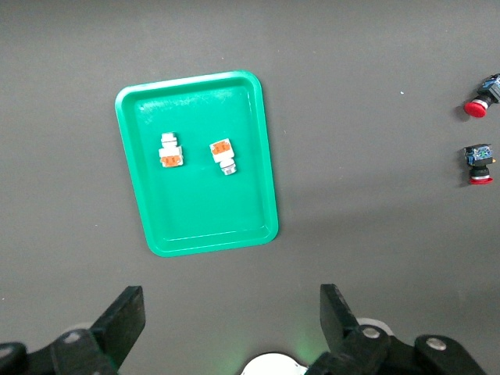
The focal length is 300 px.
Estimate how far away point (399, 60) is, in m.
0.556
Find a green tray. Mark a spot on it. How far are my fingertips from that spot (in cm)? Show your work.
Where the fingertips would meet: pixel (233, 305), depth ≈ 16.4 cm
Green tray: pixel (195, 208), depth ≈ 61.7 cm
Forward = object depth − fingertip depth = 61.7 − 16.4 = 45.3 cm
Right of the fingertips ≈ -10.5 cm
Down from the fingertips ≈ -2.5 cm
Distance = √(forward² + right² + down²) = √(45.3² + (-10.5)² + (-2.5)²) = 46.6 cm
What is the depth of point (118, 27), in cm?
53.3
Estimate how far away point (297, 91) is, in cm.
56.6
